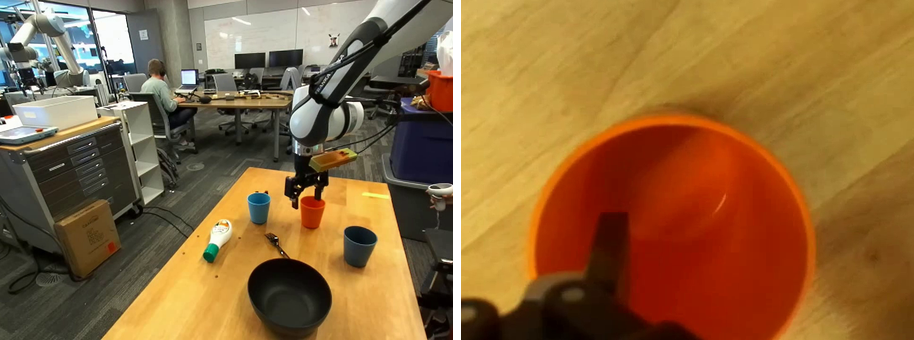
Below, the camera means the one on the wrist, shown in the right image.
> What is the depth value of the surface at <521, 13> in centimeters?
approximately 22.8 cm
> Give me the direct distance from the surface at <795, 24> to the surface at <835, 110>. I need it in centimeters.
approximately 3.7 cm
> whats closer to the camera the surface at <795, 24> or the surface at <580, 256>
the surface at <580, 256>
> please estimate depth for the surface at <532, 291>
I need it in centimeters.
approximately 12.5 cm
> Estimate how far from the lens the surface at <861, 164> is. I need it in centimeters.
approximately 24.9 cm
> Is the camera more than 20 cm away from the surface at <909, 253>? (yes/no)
yes
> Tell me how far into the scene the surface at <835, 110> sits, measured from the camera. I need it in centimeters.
approximately 24.3 cm
